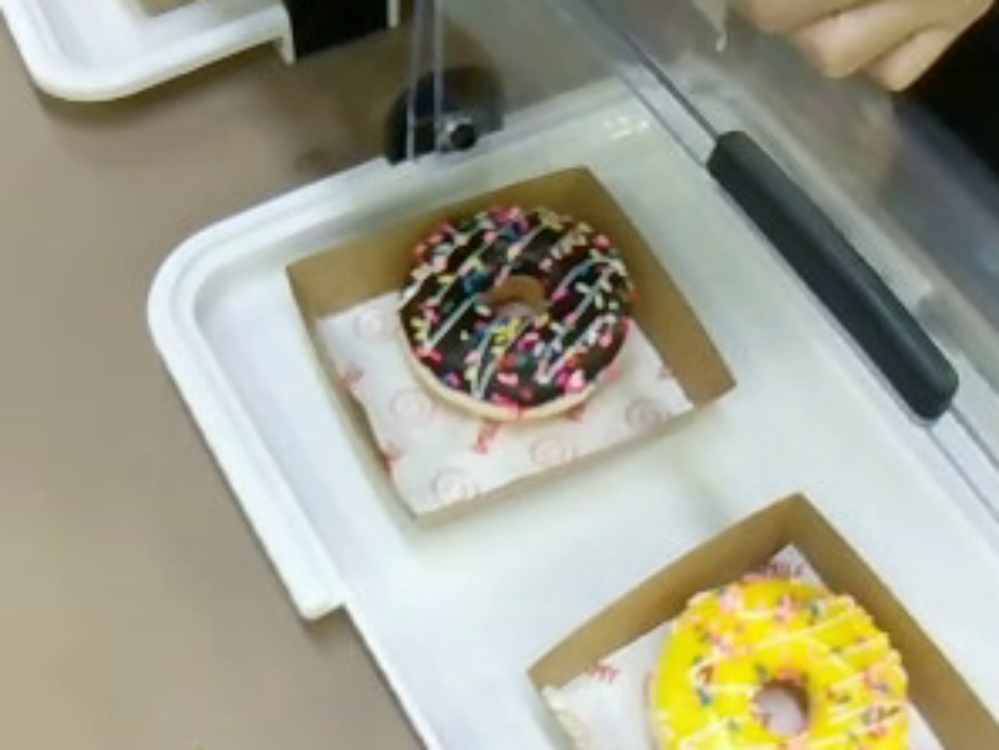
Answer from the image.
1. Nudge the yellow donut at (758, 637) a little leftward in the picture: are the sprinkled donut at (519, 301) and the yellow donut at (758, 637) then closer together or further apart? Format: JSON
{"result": "closer together"}
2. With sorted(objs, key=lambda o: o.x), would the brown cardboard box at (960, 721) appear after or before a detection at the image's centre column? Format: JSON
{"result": "after"}
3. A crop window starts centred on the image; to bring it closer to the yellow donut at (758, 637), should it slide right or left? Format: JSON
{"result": "right"}
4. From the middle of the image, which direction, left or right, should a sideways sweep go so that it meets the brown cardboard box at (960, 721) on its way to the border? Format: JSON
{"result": "right"}
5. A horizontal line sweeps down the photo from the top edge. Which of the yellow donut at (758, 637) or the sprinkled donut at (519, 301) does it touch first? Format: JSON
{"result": "the sprinkled donut"}
